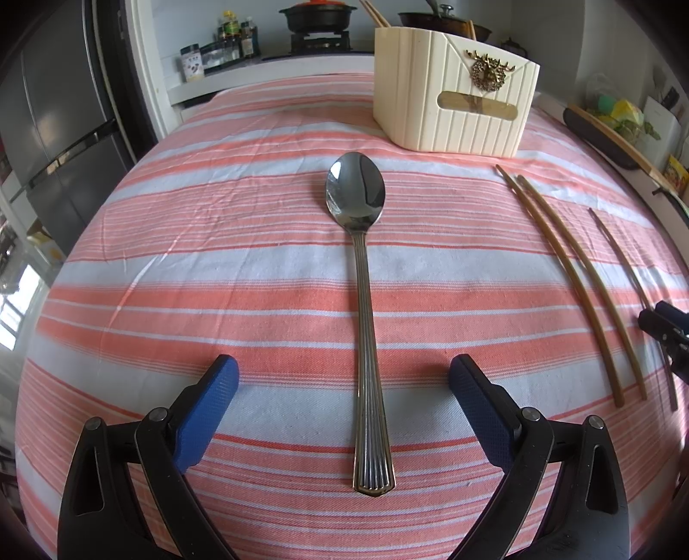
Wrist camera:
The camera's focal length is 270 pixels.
Who's closer to the camera, the spot at [301, 322] or the spot at [428, 405]? Reply in plain English.
=> Comparing the spot at [301, 322] with the spot at [428, 405], the nearer to the camera is the spot at [428, 405].
Estimate depth: the spot at [153, 141]. Reply in plain English.
=> The distance between the lens and the spot at [153, 141] is 494 mm.
The spot at [305, 480] — depth? Reply in plain English.
=> In this image, the depth of the spot at [305, 480] is roughly 82 mm.
Estimate the camera's range to the spot at [247, 253]. Reply in plain English.
=> The camera sees the spot at [247, 253] at a depth of 151 mm.
Judging from the image, how far is the spot at [428, 405] from the spot at [153, 141]? Reply in plain English.
=> Between the spot at [428, 405] and the spot at [153, 141], the distance is 794 mm.
